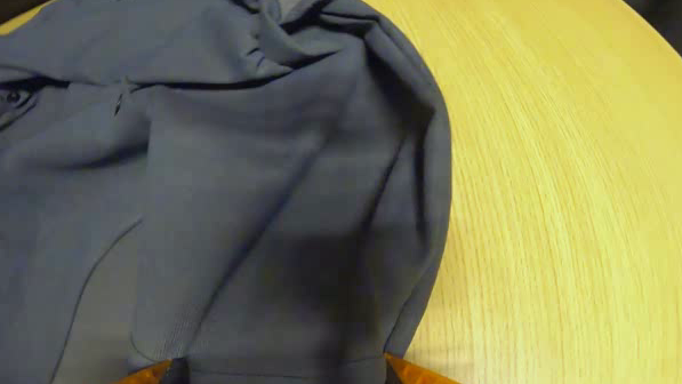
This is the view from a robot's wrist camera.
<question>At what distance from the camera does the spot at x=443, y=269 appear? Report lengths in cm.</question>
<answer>The depth is 16.5 cm.</answer>
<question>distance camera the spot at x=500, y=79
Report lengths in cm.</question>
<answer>The depth is 22.8 cm.</answer>
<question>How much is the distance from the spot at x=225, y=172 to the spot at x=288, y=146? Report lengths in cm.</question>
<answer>I get 3.6 cm.</answer>
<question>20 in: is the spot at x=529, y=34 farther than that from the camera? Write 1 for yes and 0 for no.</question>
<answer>0</answer>
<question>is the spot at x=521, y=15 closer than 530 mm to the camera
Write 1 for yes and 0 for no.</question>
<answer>1</answer>
